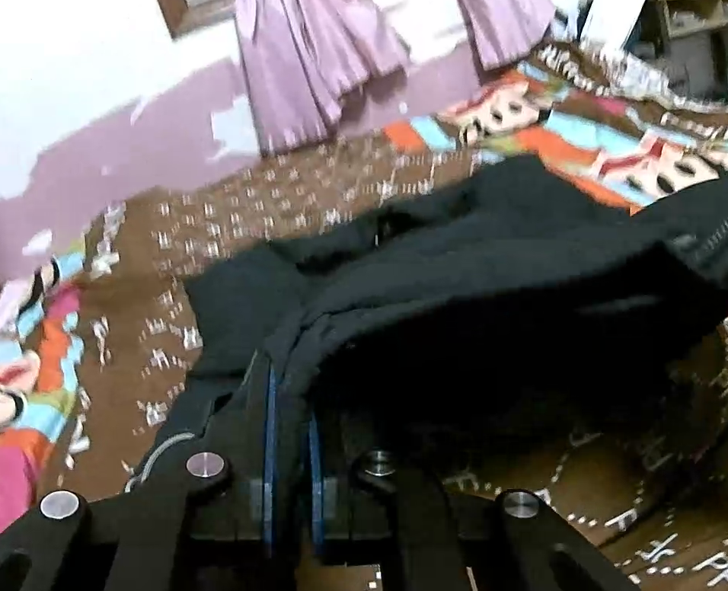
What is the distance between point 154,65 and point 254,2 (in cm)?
33.2

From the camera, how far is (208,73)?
1132mm

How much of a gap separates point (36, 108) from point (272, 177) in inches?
28.69

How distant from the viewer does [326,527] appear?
6.9cm

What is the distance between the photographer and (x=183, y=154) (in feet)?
3.963

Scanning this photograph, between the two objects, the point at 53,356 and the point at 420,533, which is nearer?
the point at 420,533

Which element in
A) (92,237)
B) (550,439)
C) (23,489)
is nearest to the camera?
(550,439)

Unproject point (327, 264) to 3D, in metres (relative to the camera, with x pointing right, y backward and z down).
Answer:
(-0.044, -0.567, -0.038)

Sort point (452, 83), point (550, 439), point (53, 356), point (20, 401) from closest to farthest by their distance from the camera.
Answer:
point (550, 439)
point (20, 401)
point (53, 356)
point (452, 83)

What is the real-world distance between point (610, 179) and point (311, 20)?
0.857 metres

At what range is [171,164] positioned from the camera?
3.964ft

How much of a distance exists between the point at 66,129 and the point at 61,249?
37.3cm

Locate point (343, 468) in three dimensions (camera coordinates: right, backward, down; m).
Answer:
(-0.003, -0.081, 0.032)

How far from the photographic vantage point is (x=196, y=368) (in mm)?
452

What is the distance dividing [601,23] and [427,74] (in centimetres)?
66.1

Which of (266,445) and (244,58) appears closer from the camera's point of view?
(266,445)

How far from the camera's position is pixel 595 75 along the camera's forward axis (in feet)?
3.676

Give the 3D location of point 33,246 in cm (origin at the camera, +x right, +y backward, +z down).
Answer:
(-100.3, -115.4, -13.4)

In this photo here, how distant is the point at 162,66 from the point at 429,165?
836 mm

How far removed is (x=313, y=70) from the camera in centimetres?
111.8

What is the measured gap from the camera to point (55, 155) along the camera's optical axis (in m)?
1.071

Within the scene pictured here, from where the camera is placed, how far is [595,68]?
1.132m
